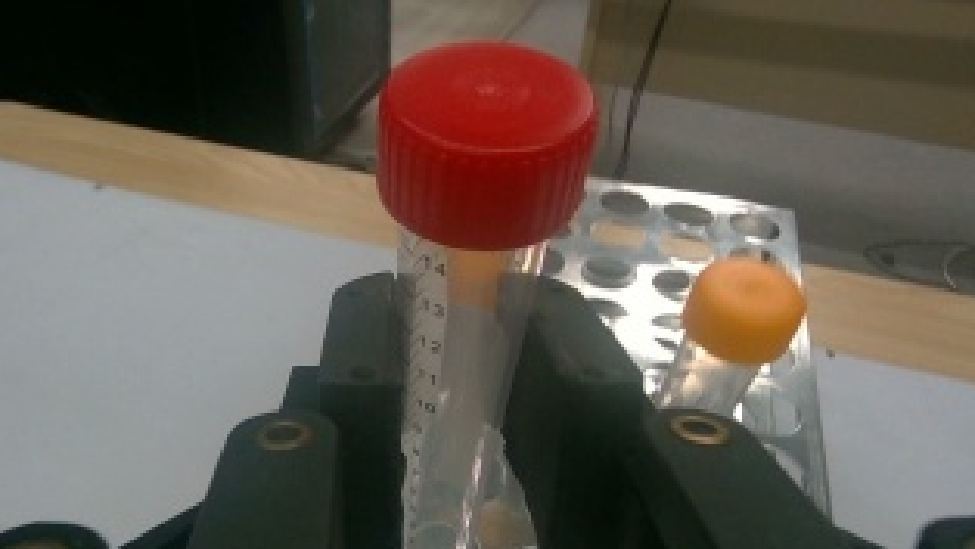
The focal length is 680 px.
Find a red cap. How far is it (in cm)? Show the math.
Location: (489, 107)
Edges: (381, 142), (592, 151)
Apparent span = √((592 - 381)² + (151 - 142)²) = 211 px
Real span ≈ 1.9 cm
Distance = focal length · real span / apparent span = 680 · 1.9 / 211 = 6.1 cm
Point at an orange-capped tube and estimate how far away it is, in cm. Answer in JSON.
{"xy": [743, 311], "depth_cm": 12.7}
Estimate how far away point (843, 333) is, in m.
0.343
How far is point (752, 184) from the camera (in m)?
1.752
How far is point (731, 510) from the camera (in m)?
0.061
